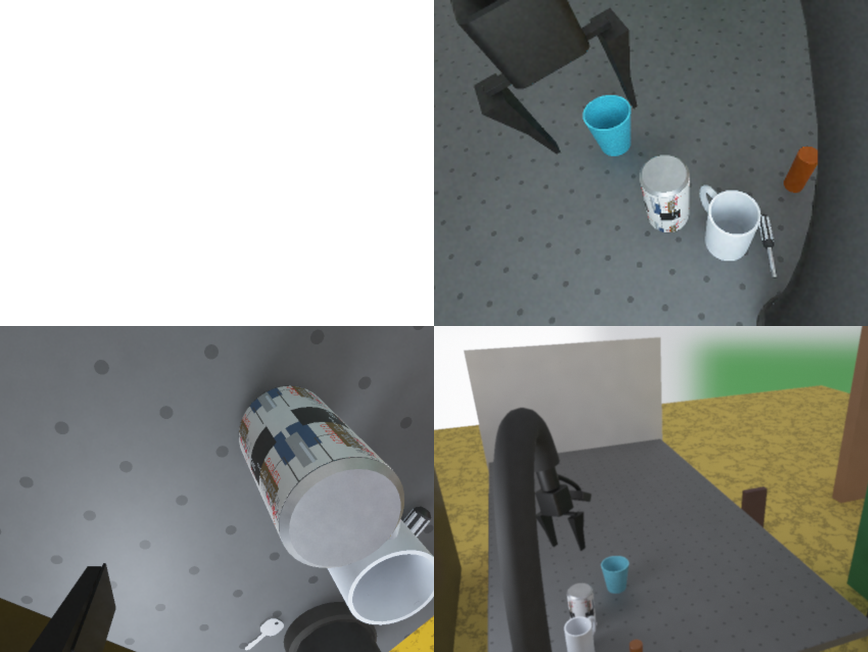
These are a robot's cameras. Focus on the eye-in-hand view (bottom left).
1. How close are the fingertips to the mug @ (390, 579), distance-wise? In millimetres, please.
Approx. 249 mm
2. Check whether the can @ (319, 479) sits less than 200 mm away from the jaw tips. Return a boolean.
True
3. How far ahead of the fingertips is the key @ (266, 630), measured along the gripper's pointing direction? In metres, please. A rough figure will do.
Approx. 0.21 m
